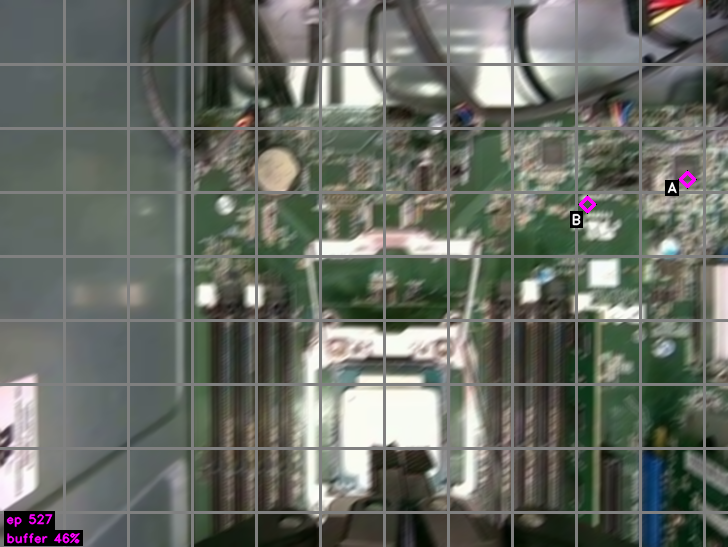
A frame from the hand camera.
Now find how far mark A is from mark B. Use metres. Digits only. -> 0.045
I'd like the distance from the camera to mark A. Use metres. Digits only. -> 0.224
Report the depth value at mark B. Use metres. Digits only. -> 0.227
